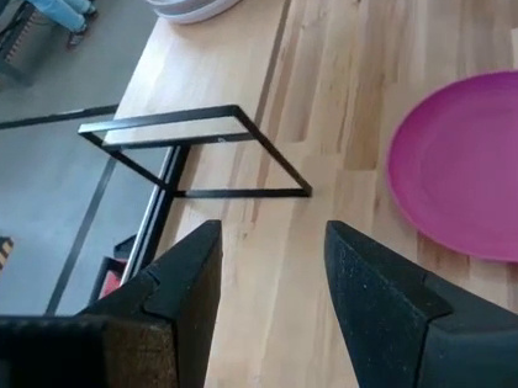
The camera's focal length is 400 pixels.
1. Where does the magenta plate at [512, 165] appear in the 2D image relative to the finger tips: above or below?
In the 2D image, the magenta plate at [512, 165] is above the finger tips.
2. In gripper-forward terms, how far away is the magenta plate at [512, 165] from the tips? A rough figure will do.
Around 10 in to go.
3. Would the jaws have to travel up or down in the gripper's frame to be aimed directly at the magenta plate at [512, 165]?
Go down.
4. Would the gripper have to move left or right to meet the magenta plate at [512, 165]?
Right for the magenta plate at [512, 165].
